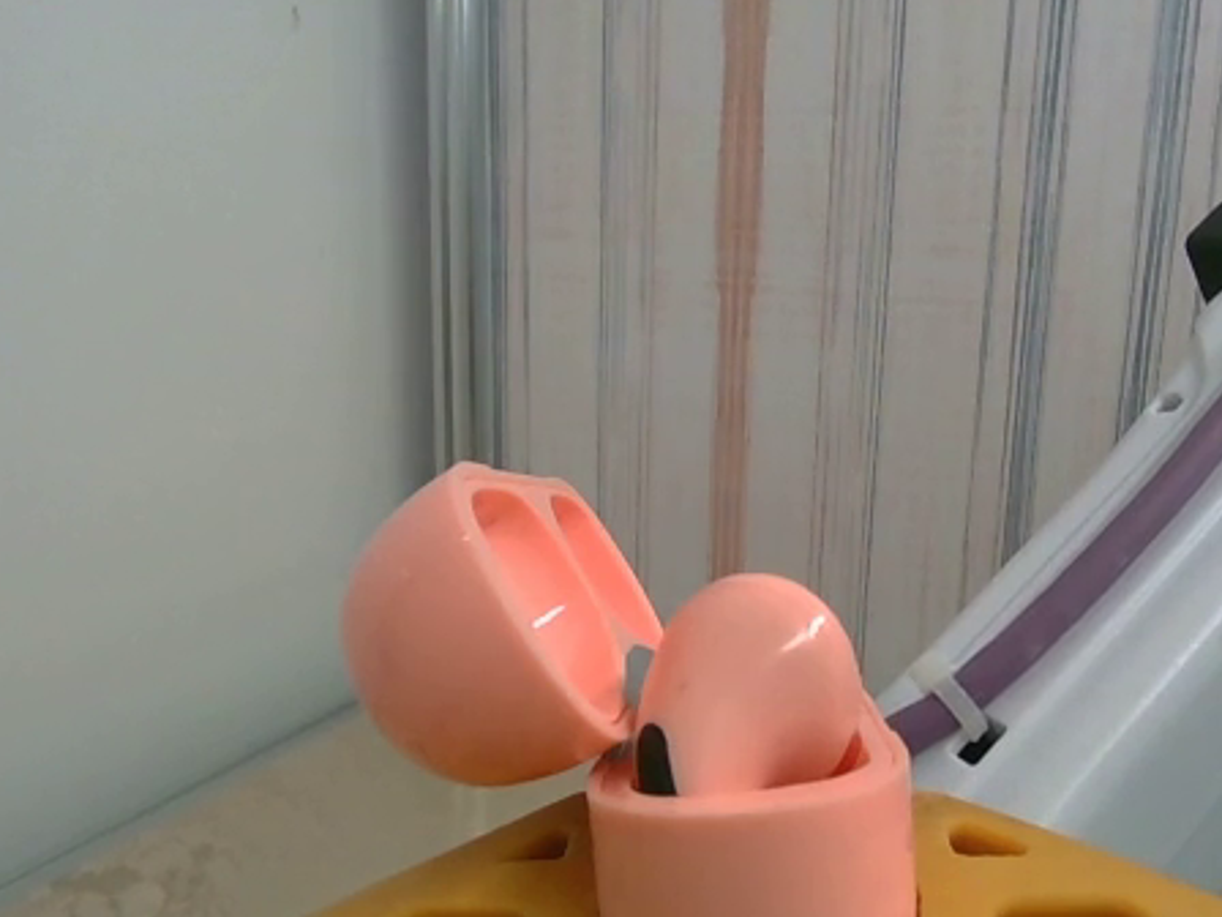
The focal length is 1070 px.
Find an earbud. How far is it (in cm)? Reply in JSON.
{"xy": [754, 694], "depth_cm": 6.9}
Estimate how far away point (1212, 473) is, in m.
0.187
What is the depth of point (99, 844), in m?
0.649
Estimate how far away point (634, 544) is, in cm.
89.6
